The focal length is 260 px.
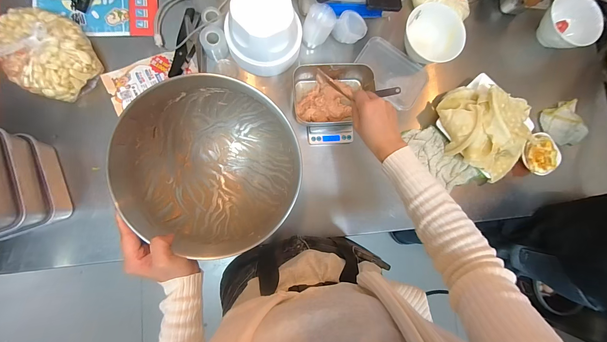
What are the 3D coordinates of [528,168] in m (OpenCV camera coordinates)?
(0.559, -0.005, 0.655)

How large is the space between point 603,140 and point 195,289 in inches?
47.52

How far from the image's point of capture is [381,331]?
25.2cm

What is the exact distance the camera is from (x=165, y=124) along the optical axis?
477 mm

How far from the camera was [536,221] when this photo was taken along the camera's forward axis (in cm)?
64.6

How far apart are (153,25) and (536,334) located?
0.830 m

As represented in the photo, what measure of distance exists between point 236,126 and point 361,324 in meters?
0.429

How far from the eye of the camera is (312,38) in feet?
2.018

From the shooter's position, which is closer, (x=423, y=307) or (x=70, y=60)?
(x=423, y=307)

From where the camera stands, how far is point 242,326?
0.271 m

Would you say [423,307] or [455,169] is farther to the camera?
[455,169]

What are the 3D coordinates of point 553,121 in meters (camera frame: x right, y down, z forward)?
(0.650, -0.127, 0.684)

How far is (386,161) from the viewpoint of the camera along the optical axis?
420mm

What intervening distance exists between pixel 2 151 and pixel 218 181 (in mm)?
343

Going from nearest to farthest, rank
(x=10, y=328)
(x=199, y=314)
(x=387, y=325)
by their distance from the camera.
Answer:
(x=387, y=325) < (x=199, y=314) < (x=10, y=328)

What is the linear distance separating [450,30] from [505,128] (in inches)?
10.68

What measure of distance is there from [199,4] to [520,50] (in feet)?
3.059

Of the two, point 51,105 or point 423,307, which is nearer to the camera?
point 423,307

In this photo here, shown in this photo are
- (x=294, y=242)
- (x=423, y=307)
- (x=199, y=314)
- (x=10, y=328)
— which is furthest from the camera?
(x=10, y=328)

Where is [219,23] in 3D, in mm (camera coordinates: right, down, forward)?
(-182, -320, 574)

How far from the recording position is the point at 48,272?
1.336 meters

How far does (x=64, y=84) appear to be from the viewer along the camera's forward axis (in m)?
0.534

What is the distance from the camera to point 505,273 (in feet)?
1.036
